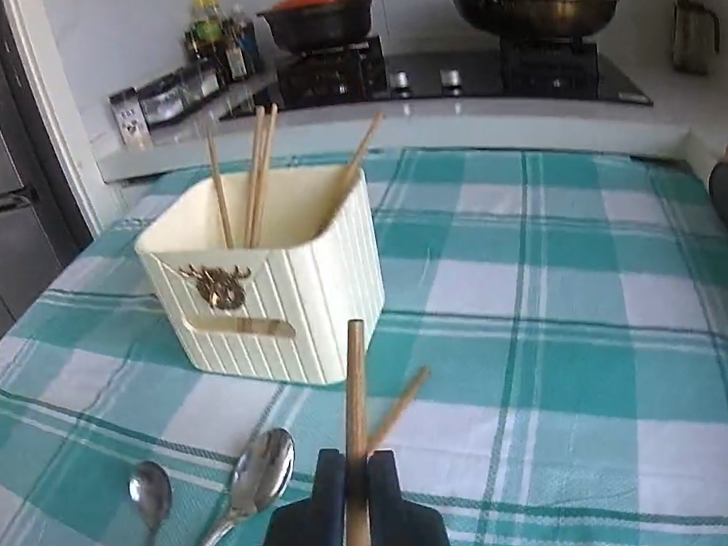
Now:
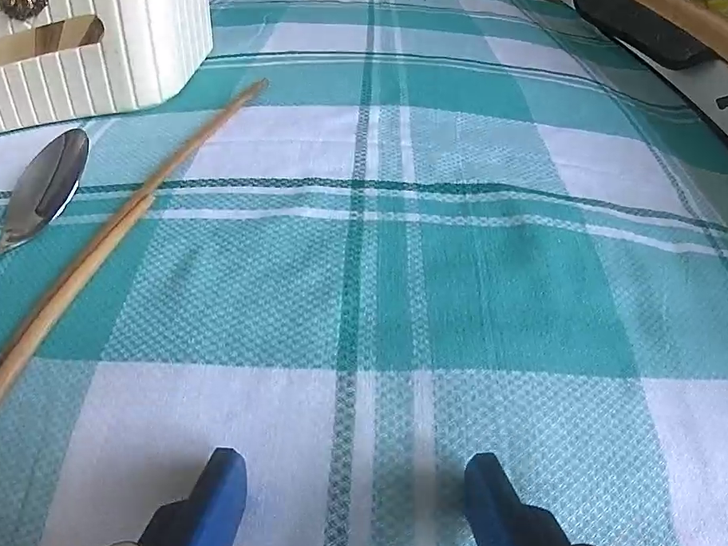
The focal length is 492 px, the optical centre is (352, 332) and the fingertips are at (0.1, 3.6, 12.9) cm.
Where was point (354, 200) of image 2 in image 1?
[480, 523]
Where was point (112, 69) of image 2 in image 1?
[303, 357]
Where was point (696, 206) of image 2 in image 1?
out of view
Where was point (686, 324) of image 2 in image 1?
out of view
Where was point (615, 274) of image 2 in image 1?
out of view
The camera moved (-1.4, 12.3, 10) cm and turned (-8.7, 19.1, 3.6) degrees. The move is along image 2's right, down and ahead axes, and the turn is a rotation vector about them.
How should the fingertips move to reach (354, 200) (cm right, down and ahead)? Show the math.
Match in image 1: (480, 523)
Lens distortion: too large to triangulate
Estimated depth ≈ 19.7 cm
Right of the camera = (x − centre x) × depth / focal length = (354 − 352) × 19.7 / 492 = 0.1 cm
Down from the camera = (y − centre y) × depth / focal length = (200 − 332) × 19.7 / 492 = -5.3 cm
Offset = (right, down, depth) − fingertips = (0.1, -5.3, 19.7) − (0.1, 3.6, 12.9) = (0.0, -8.9, 6.8) cm
Between the fingers? no
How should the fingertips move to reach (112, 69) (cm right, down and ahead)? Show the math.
Match in image 1: (303, 357)
Lens distortion: too large to triangulate
Estimated depth ≈ 22.8 cm
Right of the camera ≈ -13.7 cm
Down from the camera ≈ -15.0 cm
Offset = (right, down, depth) − fingertips = (-13.7, -15.0, 22.8) − (0.1, 3.6, 12.9) = (-13.8, -18.6, 9.9) cm
Between the fingers? no
